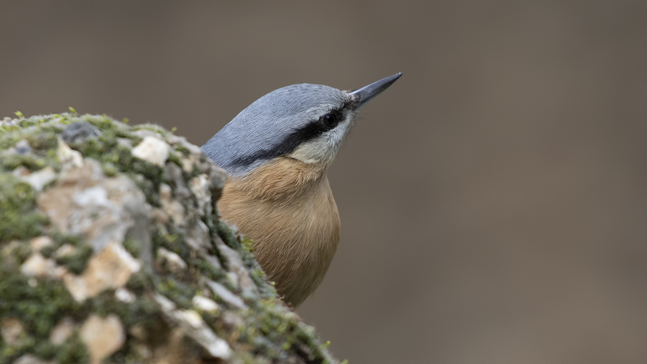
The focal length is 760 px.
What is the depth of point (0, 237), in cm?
13.4
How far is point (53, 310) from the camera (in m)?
0.130
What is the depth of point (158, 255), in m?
0.142
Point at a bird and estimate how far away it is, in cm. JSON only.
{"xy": [288, 179], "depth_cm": 22.7}
